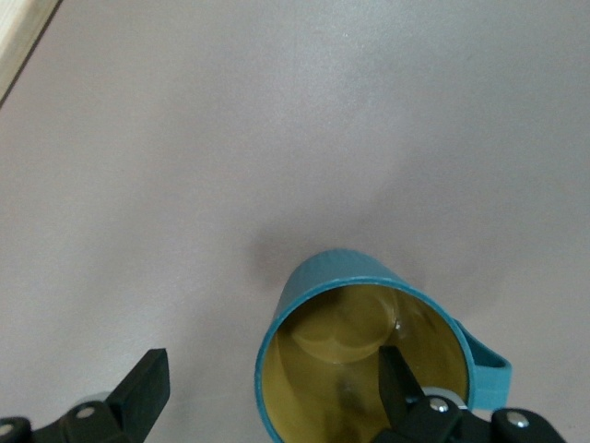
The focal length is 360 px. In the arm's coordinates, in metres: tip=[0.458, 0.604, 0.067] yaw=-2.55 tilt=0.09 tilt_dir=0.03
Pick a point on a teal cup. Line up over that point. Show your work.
Teal cup: at (370, 351)
Where the gripper would land: (273, 353)
Error right in the picture ≈ 0.051 m
Error up in the picture ≈ -0.022 m
Picture right, in the arm's axes = (cos(yaw), sin(yaw)) = (cos(-2.55), sin(-2.55)) = (-0.830, -0.558)
Picture up, in the arm's axes = (-sin(yaw), cos(yaw)) = (0.558, -0.830)
Move = error right · picture right + error up · picture up = 0.051 · (-0.830, -0.558) + (-0.022) · (0.558, -0.830) = (-0.055, -0.010) m
Target = tip + move = (0.458, 0.604) + (-0.055, -0.010) = (0.403, 0.594) m
Length of the move = √((-0.055)² + (-0.010)²) = 0.056 m
Lined up before moving (within 0.02 m)? 0.056 ≥ 0.02, so no
